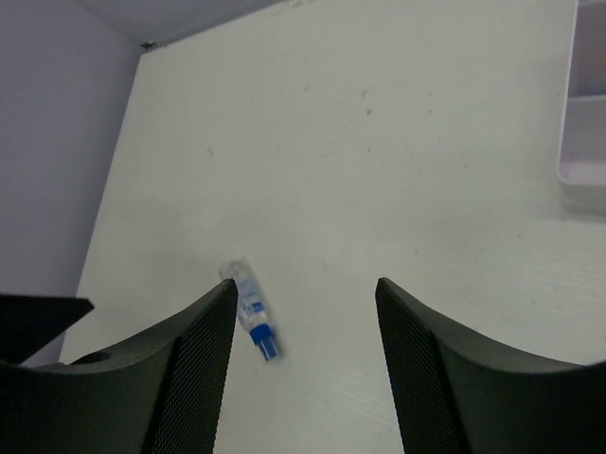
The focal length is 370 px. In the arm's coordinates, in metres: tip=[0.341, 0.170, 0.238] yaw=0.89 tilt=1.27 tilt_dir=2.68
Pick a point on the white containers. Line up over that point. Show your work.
White containers: at (582, 113)
Spot straight below the gripper: (455, 319)
Error right in the image ~ 0.114 m
Error up in the image ~ 0.115 m
Image right, in the arm's axes = (cos(yaw), sin(yaw)) = (cos(0.89), sin(0.89)) = (0.629, 0.777)
Image up, in the arm's axes = (-sin(yaw), cos(yaw)) = (-0.777, 0.629)
Move = error right * image right + error up * image up = 0.114 * (0.629, 0.777) + 0.115 * (-0.777, 0.629) = (-0.018, 0.161) m
Target = tip + move = (0.341, 0.170) + (-0.018, 0.161) = (0.323, 0.331) m
Distance to move = sqrt((-0.018)**2 + 0.161**2) = 0.162 m
Already lined up (within 0.02 m)? 0.162 >= 0.02, so no
